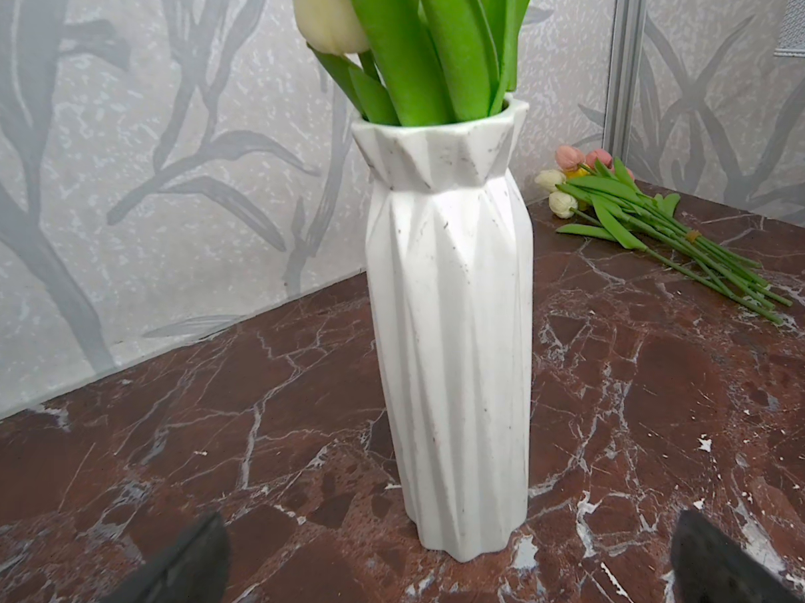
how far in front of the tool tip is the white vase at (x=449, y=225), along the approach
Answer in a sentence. Only counting the approach direction, the white vase at (x=449, y=225) is forward of the fingertip plane by 3.8 in.
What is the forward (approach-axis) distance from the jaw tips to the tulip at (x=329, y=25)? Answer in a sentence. Along the tool axis, the tulip at (x=329, y=25) sits beyond the tool tip by 4.3 in.
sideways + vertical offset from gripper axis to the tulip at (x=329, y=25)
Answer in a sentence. To line the gripper up with the tulip at (x=329, y=25) in its own frame, it should move 1.5 in left and 3.6 in up.
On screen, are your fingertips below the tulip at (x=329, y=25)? Yes.
